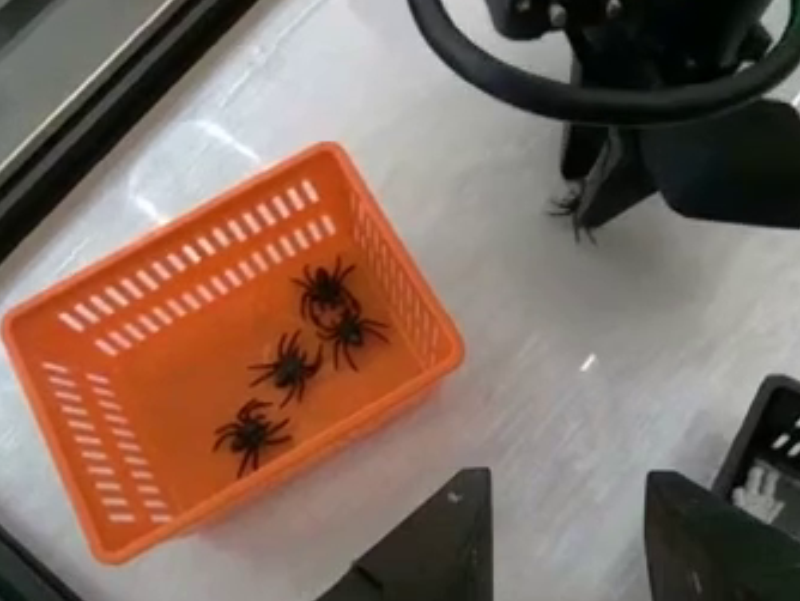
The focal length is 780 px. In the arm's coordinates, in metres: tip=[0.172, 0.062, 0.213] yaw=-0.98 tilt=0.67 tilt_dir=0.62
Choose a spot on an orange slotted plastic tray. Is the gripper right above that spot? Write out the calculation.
Orange slotted plastic tray: at (123, 398)
Where the gripper would land: (542, 585)
Offset right in the picture ≈ -0.184 m
Offset up in the picture ≈ 0.080 m
Picture right, in the arm's axes = (cos(yaw), sin(yaw)) = (cos(-0.98), sin(-0.98)) = (0.557, -0.830)
Picture up, in the arm's axes = (-sin(yaw), cos(yaw)) = (0.830, 0.557)
Move = offset right × picture right + offset up × picture up = -0.184 × (0.557, -0.830) + 0.080 × (0.830, 0.557) = (-0.036, 0.197) m
New position = tip + move = (0.172, 0.062) + (-0.036, 0.197) = (0.136, 0.259) m
Length of the move = √((-0.036)² + 0.197²) = 0.200 m
Lined up (within 0.02 m)? 0.200 ≥ 0.02, so no
